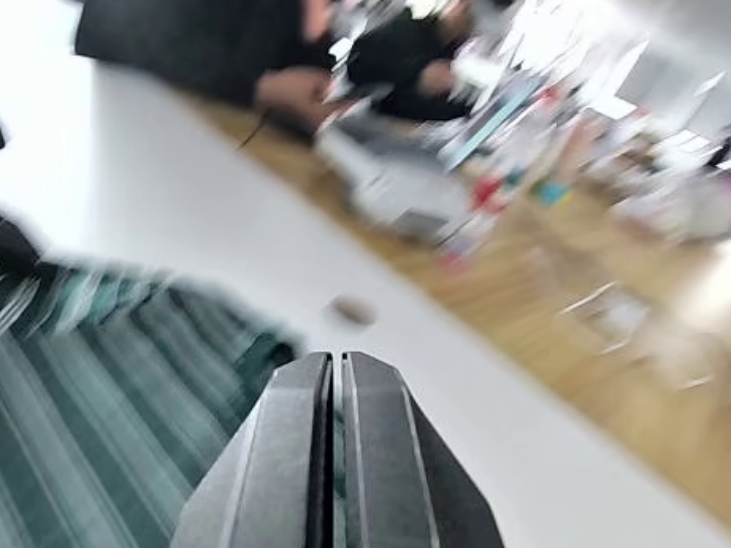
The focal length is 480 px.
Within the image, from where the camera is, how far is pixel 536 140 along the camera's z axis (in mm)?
807

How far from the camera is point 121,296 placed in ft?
1.200

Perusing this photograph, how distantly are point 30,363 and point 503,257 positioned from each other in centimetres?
65.2

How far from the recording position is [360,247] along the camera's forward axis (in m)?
0.609

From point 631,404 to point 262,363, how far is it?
414 millimetres

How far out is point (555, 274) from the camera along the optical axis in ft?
2.600

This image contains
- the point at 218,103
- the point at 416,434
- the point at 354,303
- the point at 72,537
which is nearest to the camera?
the point at 416,434

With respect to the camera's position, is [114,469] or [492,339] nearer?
[114,469]

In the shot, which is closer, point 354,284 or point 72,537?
point 72,537

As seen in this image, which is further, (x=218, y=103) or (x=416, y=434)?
(x=218, y=103)

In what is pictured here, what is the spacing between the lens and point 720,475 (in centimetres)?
47.2

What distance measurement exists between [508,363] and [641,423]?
0.151 metres

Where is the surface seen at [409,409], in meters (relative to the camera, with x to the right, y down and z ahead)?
(0.007, 0.020, 0.070)

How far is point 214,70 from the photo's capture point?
2.881 ft

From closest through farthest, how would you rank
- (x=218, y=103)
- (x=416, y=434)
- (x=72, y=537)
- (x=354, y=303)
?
(x=416, y=434), (x=72, y=537), (x=354, y=303), (x=218, y=103)

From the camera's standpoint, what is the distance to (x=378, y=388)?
0.074m

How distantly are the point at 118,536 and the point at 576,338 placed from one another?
0.562 meters

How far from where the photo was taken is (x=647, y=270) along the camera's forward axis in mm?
1026

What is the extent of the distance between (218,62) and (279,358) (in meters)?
0.687

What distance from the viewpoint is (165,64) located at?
2.808 ft

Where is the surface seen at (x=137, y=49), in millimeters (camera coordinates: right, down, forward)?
(-379, -368, 839)

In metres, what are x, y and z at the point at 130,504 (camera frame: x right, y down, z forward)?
(-0.124, 0.122, 0.237)

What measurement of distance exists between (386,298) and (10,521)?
1.247 ft
